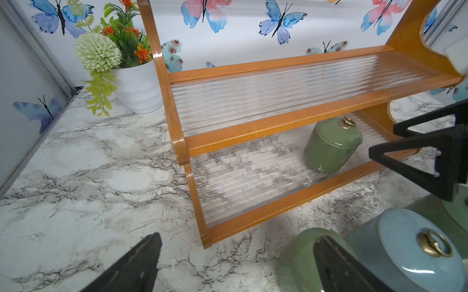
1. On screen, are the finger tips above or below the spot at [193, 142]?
The finger tips appear below the spot at [193, 142] in the image.
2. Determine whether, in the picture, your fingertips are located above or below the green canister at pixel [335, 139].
The fingertips appear below the green canister at pixel [335, 139] in the picture.
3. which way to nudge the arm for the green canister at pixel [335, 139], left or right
Right, as far as I can tell.
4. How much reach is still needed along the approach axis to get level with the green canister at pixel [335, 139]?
Around 6.8 inches forward.
